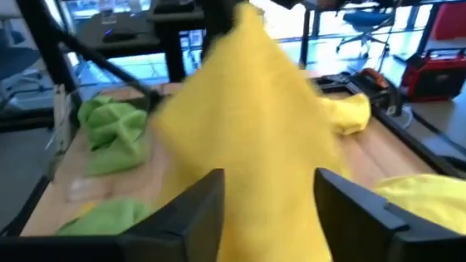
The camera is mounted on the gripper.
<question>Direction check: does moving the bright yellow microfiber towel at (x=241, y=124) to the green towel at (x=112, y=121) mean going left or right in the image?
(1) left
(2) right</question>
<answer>1</answer>
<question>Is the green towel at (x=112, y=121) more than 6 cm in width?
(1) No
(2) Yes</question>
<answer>2</answer>
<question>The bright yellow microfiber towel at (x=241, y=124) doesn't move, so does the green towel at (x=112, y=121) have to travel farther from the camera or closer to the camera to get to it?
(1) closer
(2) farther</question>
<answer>1</answer>
